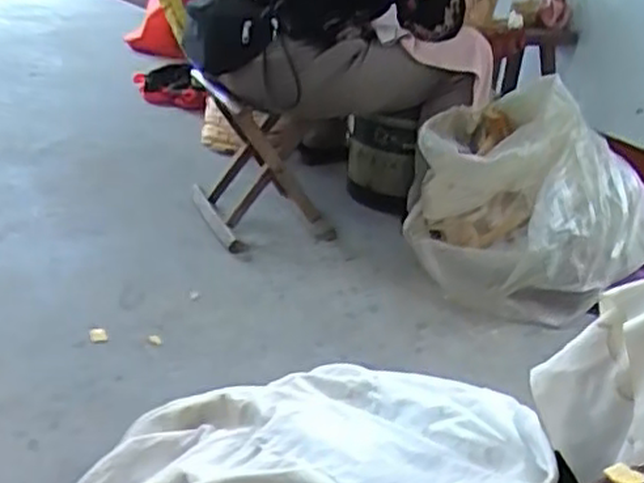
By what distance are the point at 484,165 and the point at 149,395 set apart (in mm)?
837

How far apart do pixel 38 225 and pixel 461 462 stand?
106.3cm

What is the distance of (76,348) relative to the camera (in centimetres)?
121.3

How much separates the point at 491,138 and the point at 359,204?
1.192ft

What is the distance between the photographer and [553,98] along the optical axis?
1673 millimetres

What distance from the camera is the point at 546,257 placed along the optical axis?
1475 mm

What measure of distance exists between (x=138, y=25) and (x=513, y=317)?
5.444ft

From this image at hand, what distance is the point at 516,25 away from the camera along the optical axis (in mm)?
2404

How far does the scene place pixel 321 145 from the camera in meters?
2.01

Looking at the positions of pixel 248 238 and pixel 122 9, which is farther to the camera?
pixel 122 9

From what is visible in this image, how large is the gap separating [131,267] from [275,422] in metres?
0.86

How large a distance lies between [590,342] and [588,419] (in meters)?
0.08

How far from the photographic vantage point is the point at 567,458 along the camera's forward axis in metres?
0.80

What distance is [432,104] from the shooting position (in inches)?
70.82

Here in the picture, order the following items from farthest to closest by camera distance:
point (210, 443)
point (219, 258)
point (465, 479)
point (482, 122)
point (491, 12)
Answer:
point (491, 12)
point (482, 122)
point (219, 258)
point (210, 443)
point (465, 479)

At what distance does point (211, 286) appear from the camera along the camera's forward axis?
146.3cm

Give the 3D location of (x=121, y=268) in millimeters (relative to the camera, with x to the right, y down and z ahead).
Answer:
(-411, 56, 1540)

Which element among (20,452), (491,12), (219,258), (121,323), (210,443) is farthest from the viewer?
(491,12)

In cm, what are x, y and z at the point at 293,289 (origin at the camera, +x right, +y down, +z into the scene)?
(-5.6, 9.7, 150.5)

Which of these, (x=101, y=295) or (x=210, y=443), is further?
(x=101, y=295)

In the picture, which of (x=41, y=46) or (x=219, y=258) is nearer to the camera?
(x=219, y=258)

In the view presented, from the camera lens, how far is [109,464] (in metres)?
0.85

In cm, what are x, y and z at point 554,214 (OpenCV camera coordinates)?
(46.9, -5.5, 152.4)
